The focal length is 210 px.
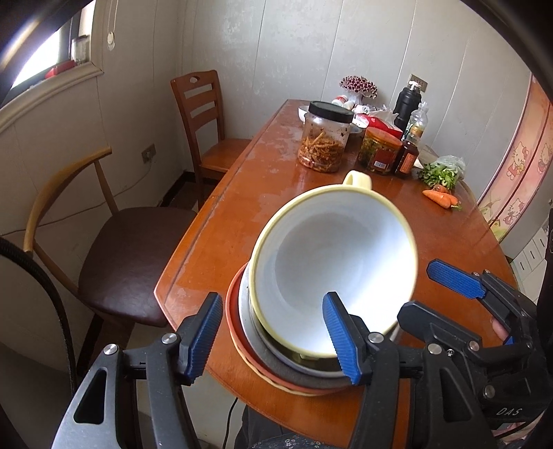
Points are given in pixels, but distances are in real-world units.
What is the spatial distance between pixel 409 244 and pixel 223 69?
4.362ft

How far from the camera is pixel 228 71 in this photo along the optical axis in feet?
3.001

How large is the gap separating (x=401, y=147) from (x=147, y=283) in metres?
0.792

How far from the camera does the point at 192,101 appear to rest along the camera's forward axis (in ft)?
2.673

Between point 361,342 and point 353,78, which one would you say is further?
point 353,78

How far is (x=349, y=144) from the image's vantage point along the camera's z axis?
1.737ft

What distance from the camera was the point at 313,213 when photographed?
13.6 centimetres

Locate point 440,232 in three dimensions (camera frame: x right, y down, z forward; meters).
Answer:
(0.367, -0.018, 0.361)

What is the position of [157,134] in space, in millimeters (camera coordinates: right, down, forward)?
(-675, -619, 982)

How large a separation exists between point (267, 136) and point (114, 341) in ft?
3.570

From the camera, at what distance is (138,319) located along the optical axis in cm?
47.4

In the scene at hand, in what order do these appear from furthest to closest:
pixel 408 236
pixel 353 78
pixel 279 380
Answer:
pixel 353 78, pixel 279 380, pixel 408 236

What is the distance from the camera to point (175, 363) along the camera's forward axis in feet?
0.213

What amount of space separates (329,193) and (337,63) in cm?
119.6

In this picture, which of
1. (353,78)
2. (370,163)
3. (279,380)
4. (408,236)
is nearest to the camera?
(408,236)

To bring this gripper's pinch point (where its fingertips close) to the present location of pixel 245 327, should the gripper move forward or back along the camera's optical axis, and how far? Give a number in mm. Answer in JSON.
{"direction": "forward", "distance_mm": 31}

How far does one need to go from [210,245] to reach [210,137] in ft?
4.098

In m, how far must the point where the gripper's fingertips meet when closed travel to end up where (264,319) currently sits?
0.016

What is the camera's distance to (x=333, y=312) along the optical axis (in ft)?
0.328

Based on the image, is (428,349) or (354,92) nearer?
(428,349)

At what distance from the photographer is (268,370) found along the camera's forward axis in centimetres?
14.6

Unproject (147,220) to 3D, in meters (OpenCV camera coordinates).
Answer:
(-0.464, -0.075, 0.675)

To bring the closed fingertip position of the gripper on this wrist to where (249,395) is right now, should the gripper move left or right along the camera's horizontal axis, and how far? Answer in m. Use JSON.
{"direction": "left", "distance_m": 0.022}

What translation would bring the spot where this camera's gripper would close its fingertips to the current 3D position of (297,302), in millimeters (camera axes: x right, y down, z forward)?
(17, 9, 17)

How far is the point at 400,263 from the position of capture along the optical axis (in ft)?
0.421

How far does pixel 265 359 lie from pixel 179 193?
1.504 m

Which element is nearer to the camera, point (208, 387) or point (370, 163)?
point (370, 163)
